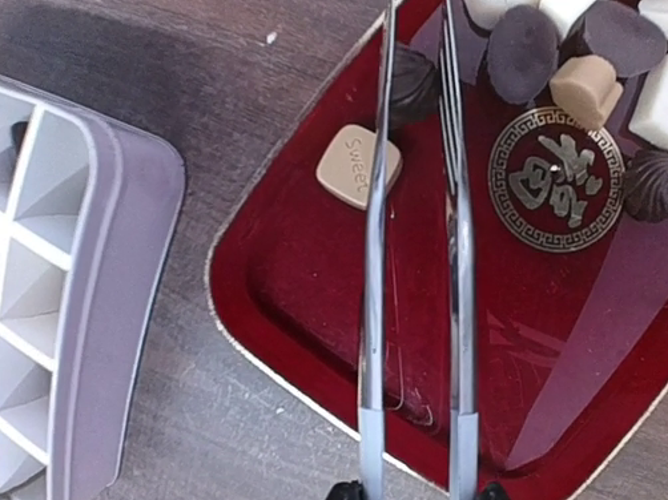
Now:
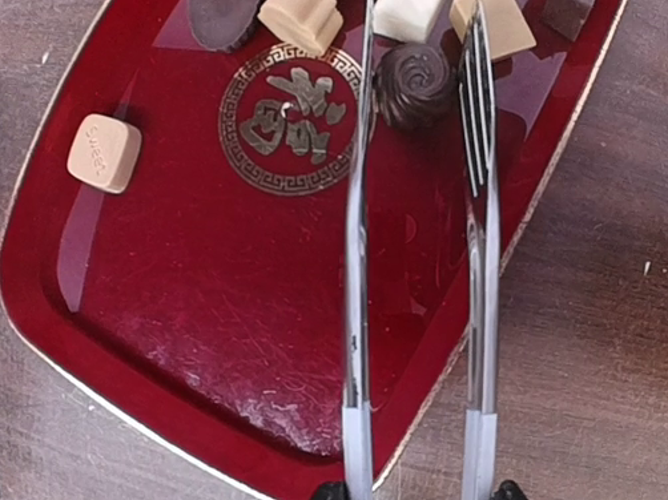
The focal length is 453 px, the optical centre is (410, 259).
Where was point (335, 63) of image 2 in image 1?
[598, 139]
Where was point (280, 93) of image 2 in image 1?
[549, 155]
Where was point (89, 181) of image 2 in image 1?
[344, 194]
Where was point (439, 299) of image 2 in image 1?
[638, 354]
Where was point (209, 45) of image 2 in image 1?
[506, 96]
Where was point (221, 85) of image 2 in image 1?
[494, 131]
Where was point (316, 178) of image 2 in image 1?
[570, 240]
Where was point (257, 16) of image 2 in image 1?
[549, 81]
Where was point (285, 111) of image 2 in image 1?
[552, 172]
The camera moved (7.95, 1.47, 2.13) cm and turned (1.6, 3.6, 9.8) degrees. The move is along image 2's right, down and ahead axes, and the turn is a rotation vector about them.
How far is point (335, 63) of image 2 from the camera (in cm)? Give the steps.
Match in image 1: (598, 139)
Lens distortion: too large to triangulate
Estimated depth ~ 14.3 cm
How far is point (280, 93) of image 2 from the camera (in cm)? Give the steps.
Match in image 1: (549, 155)
Lens distortion: too large to triangulate
Estimated depth ~ 14.3 cm
